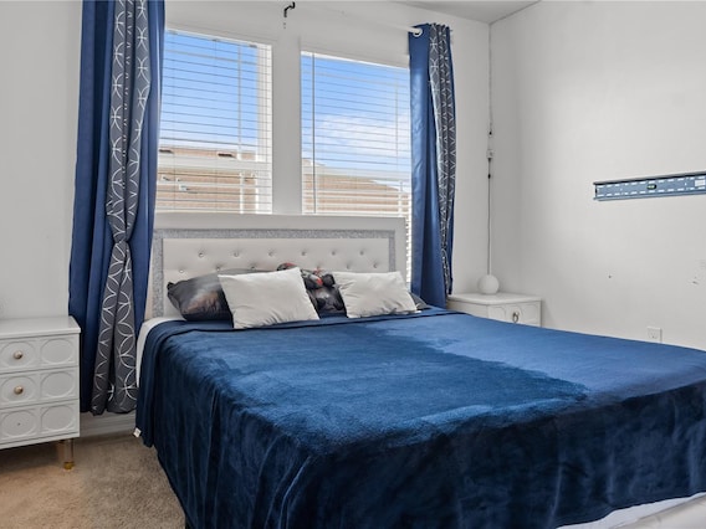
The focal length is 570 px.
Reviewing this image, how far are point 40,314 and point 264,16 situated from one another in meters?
2.19

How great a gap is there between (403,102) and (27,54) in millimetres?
2360

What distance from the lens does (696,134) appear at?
3016 millimetres

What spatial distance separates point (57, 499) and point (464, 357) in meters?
1.78

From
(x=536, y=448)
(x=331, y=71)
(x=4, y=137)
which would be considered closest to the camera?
(x=536, y=448)

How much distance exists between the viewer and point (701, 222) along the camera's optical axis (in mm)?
3005

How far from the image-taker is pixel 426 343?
2.41 m

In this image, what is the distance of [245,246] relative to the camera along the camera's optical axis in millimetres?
3382

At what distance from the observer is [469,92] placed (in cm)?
432

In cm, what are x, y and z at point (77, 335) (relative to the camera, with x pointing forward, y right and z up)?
(266, -129, -33)

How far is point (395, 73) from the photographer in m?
4.08

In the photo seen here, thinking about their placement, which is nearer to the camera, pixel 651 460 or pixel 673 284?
pixel 651 460

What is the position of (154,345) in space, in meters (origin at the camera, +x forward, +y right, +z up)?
(2.58, -0.90, -0.37)

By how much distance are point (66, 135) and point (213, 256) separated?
39.3 inches

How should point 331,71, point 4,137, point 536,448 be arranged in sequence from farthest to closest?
point 331,71
point 4,137
point 536,448

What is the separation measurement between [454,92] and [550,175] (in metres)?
0.93

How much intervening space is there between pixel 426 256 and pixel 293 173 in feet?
3.67

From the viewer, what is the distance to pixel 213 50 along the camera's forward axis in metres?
3.43

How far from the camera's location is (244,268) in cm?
336

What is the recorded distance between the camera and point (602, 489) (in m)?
1.50

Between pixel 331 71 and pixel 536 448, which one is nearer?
pixel 536 448

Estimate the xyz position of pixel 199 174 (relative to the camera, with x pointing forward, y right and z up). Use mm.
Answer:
(3414, -923, 542)

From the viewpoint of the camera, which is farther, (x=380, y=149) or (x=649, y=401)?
(x=380, y=149)
